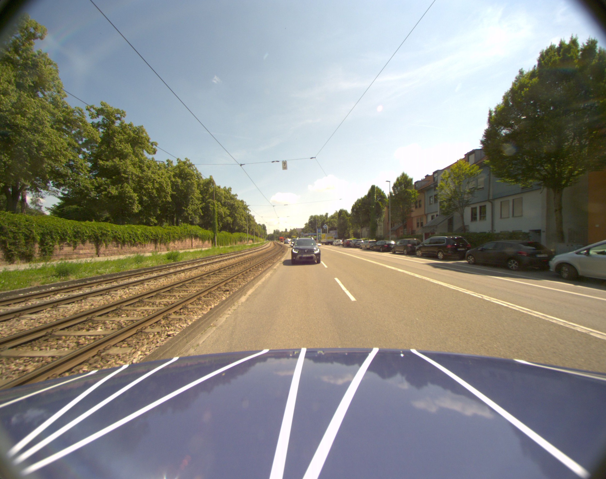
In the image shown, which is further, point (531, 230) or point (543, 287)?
point (531, 230)

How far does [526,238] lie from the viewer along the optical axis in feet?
49.8

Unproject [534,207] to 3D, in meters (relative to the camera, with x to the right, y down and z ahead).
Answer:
(17.73, -2.67, 16.39)

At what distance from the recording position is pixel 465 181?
23.2 metres

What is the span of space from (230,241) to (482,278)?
47378 mm

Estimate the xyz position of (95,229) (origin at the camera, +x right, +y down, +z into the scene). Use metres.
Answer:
(-15.98, -0.97, 16.29)

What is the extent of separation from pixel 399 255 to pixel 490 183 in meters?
10.4

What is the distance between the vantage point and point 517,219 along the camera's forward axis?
17710 millimetres

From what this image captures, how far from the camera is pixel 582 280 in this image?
311 inches

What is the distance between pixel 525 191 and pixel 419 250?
893cm

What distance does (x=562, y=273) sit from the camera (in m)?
8.27

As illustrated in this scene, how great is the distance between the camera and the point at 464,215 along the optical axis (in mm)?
23774

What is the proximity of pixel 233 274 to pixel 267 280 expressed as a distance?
2.54m

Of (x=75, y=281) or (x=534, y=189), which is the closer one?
(x=75, y=281)

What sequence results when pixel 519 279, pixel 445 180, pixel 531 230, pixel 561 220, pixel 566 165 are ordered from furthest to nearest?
pixel 445 180 → pixel 531 230 → pixel 561 220 → pixel 566 165 → pixel 519 279

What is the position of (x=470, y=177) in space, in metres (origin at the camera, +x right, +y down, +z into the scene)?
(15.42, -5.97, 19.76)

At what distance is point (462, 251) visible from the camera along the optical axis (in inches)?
591

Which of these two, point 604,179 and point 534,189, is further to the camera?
point 534,189

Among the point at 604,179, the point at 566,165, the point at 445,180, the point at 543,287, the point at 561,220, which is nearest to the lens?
the point at 543,287

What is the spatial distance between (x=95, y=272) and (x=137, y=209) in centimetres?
1601

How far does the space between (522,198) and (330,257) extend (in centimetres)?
1627

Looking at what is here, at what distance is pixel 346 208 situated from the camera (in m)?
62.9

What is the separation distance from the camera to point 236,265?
43.9ft
